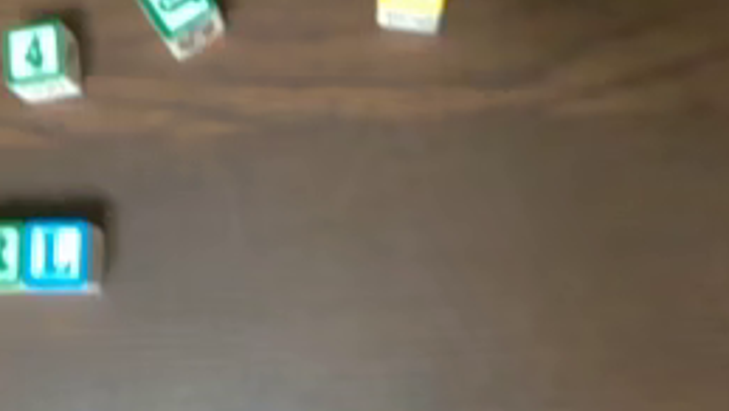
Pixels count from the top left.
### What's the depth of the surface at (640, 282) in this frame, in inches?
Approximately 17.5 inches

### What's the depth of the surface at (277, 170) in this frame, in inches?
Approximately 17.7 inches

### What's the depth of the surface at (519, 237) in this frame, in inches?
Approximately 17.6 inches

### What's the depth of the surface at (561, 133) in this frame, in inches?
Approximately 17.9 inches

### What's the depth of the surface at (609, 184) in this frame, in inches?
Approximately 17.7 inches

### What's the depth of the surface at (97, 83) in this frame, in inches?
Approximately 17.9 inches

